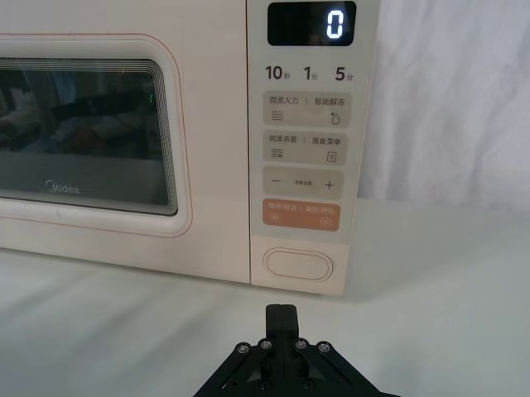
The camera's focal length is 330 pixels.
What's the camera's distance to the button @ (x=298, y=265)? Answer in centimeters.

26.9 centimeters

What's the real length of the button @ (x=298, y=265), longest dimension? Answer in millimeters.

56 millimeters

